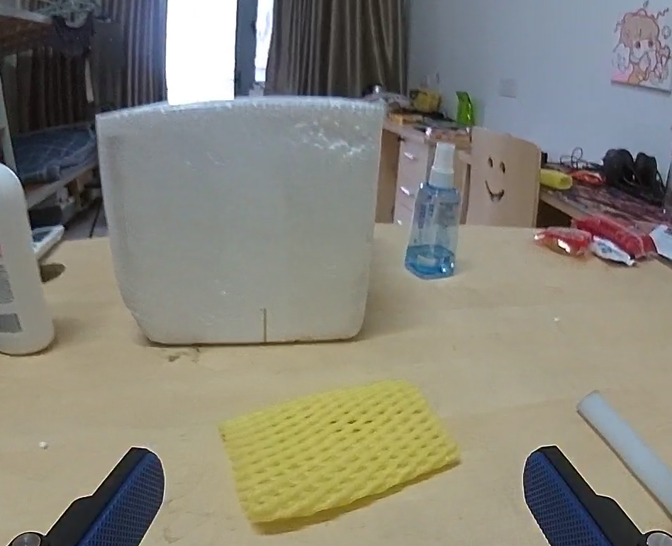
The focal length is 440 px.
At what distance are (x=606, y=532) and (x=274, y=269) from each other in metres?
0.239

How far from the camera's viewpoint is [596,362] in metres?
0.293

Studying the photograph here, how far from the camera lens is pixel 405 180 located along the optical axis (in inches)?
76.03

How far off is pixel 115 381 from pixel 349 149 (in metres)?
0.206

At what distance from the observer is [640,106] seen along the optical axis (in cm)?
113.4

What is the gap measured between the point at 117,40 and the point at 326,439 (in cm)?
368.8

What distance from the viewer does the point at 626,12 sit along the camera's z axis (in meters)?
1.087

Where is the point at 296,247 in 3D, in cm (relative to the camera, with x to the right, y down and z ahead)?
(-2.4, -1.6, 27.1)

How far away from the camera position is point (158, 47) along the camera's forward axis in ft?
10.023

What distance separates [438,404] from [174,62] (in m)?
3.825

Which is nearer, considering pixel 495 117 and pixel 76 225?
pixel 495 117

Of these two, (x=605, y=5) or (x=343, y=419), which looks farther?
(x=605, y=5)

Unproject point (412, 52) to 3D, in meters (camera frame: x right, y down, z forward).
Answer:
(0.611, -1.835, 3.239)

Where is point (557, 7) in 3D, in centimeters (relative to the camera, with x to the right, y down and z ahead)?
(94.0, -118.8, 146.4)

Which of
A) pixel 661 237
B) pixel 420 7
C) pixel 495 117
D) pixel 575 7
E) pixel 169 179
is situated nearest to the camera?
pixel 169 179

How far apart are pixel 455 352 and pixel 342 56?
3529 mm

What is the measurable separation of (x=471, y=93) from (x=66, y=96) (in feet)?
10.341

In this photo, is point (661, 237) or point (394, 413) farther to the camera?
point (661, 237)

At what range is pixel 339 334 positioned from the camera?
30.3 centimetres

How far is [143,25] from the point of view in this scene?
292.1 cm

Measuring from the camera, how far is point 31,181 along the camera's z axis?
91.21 inches

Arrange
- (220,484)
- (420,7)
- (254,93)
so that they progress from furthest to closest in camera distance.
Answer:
(254,93) → (420,7) → (220,484)

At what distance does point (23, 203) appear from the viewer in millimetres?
242
